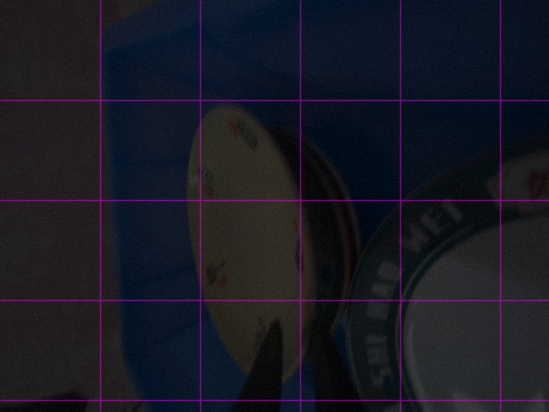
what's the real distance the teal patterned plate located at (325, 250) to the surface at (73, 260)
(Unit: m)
0.597m

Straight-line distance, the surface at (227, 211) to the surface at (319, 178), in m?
0.091m

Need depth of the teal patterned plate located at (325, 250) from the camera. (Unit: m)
0.119m

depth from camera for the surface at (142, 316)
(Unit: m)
0.211m

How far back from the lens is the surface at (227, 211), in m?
0.186m

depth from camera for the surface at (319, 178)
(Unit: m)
0.119m

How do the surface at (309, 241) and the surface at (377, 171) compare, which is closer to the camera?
the surface at (309, 241)

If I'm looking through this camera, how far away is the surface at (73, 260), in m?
0.520m

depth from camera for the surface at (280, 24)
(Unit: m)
0.069m

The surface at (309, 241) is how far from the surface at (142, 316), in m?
0.188m

